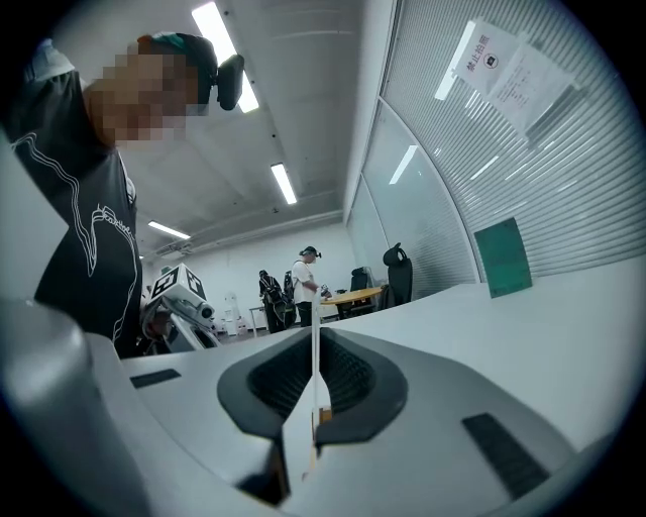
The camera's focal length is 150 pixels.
the person located at (302, 280) depth estimate ... 7.4 ft
lens-to-surface at (247, 322) distance ... 13.5 ft
front-most of the surface at (429, 302), the surface at (187, 241) ... the surface at (429, 302)
the surface at (234, 214) distance to camera ... 14.9 ft
est. distance the surface at (187, 241) to the person located at (302, 280) ... 15.3 ft
the surface at (334, 284) vs the surface at (261, 177) nearer ... the surface at (261, 177)
viewer distance to the surface at (390, 202) ... 5.2 ft
the surface at (261, 177) / the surface at (234, 214) distance ... 6.2 ft
